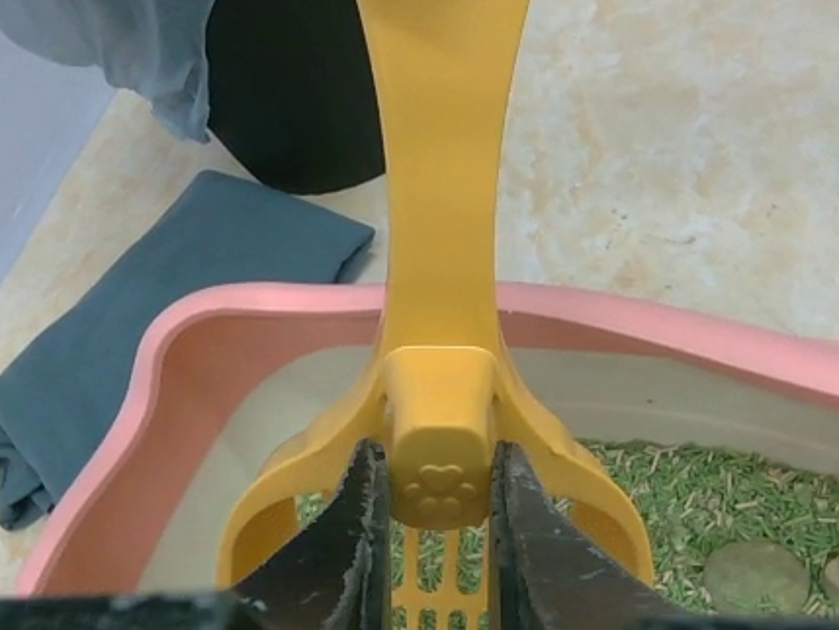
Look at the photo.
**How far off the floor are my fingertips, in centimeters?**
19.8

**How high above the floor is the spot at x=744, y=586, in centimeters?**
2.8

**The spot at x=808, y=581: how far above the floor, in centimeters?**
2.3

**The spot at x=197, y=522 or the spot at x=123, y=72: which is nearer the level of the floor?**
spot at x=197, y=522

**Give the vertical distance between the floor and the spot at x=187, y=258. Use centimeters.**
2.9

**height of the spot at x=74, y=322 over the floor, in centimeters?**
3.8

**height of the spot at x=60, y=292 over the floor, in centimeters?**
0.0

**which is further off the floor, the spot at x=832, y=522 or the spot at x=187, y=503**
spot at x=187, y=503

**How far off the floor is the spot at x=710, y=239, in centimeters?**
0.0

